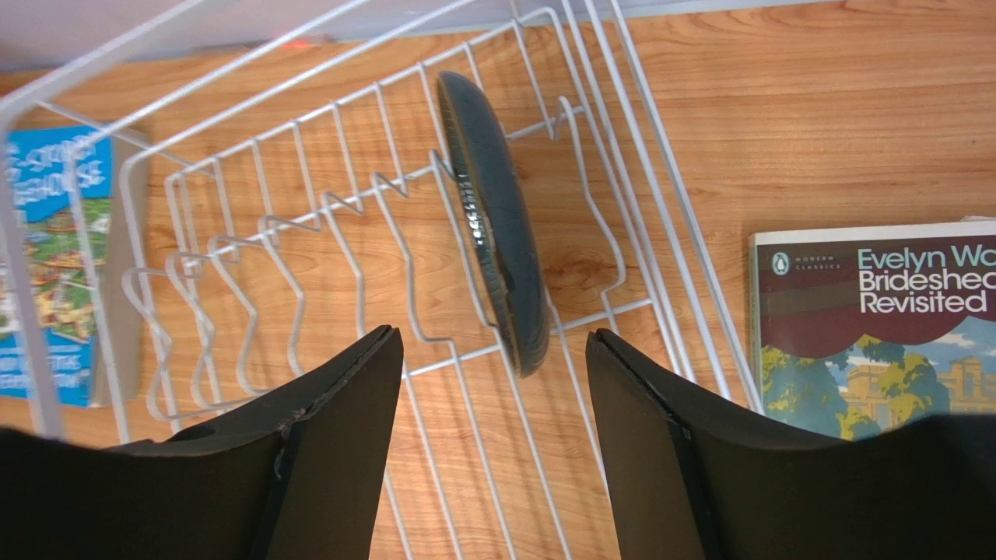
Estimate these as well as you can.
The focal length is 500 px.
Someone who gets it right says the blue book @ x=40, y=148 is on which side of the gripper in the camera view, right or left? Answer in JSON.
=> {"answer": "left"}
To slide the blue book toward the centre of the photo, which side of it should you push on, left or right? Answer in JSON.
=> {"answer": "left"}
